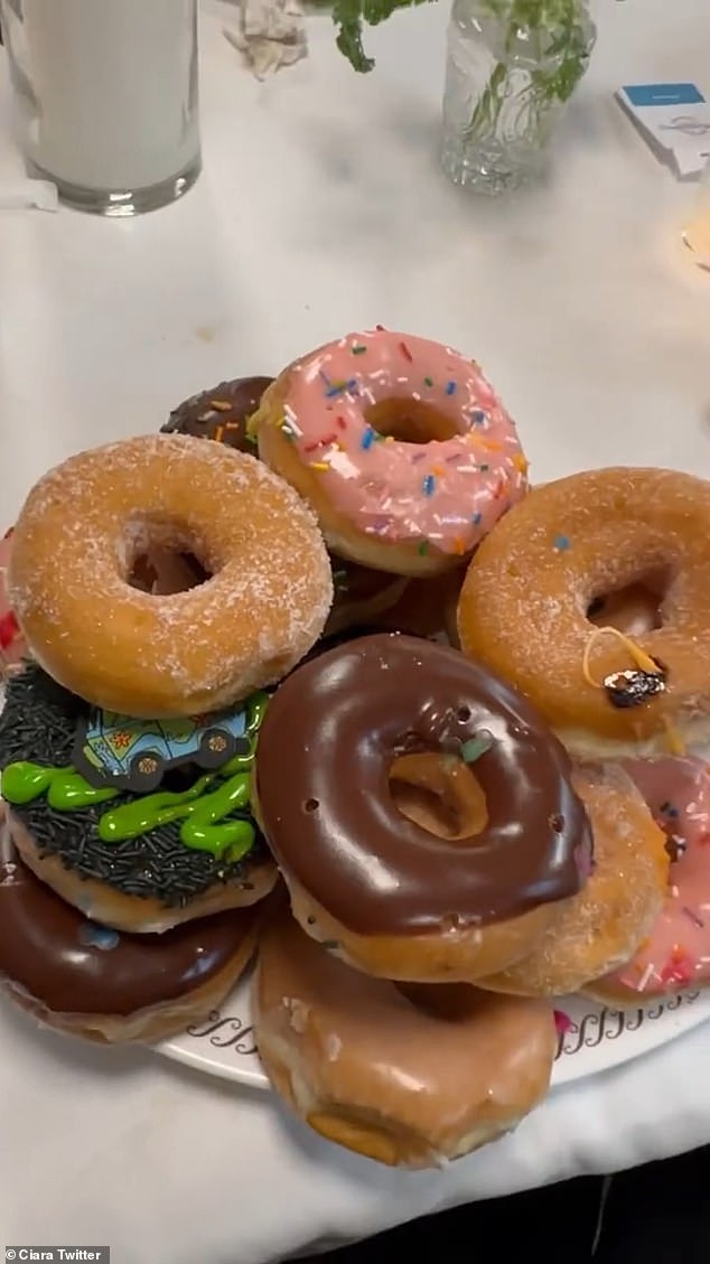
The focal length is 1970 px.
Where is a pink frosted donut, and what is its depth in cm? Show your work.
Pixel: (394, 449)
Endpoints: (278, 378), (501, 515)
Apparent size = √((501 - 278)² + (515 - 378)²) = 262 px
Actual size ≈ 7.8 cm
Depth = focal length × actual size / apparent size = 1970 × 7.8 / 262 = 58.6 cm
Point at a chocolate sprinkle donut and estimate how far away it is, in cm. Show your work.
Pixel: (220, 413)
Endpoints: (160, 432), (273, 380)
Apparent size = √((273 - 160)² + (432 - 380)²) = 124 px
Actual size ≈ 4.0 cm
Depth = focal length × actual size / apparent size = 1970 × 4.0 / 124 = 63.5 cm
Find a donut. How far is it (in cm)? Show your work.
Pixel: (392, 853)
Endpoints: (308, 662), (521, 954)
Apparent size = √((521 - 308)² + (954 - 662)²) = 361 px
Actual size ≈ 9.3 cm
Depth = focal length × actual size / apparent size = 1970 × 9.3 / 361 = 50.8 cm
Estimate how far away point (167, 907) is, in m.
0.532
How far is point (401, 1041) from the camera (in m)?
0.527
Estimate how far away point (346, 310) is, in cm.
77.7
